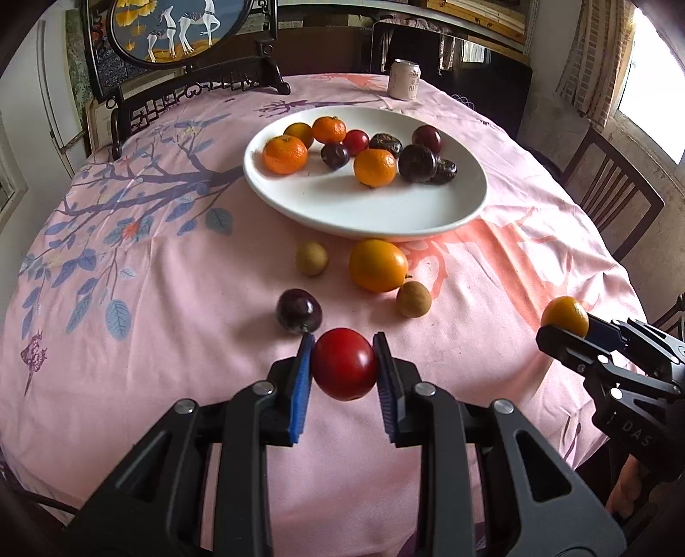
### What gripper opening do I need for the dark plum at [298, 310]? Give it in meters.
0.028m

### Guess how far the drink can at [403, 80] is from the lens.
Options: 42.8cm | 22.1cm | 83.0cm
42.8cm

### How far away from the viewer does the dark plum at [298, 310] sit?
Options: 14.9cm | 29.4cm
14.9cm

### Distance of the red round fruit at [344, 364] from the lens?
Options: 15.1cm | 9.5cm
9.5cm

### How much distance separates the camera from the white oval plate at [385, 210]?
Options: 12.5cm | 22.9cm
22.9cm

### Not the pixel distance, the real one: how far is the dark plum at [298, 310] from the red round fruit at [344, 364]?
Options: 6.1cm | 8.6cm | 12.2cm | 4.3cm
6.1cm

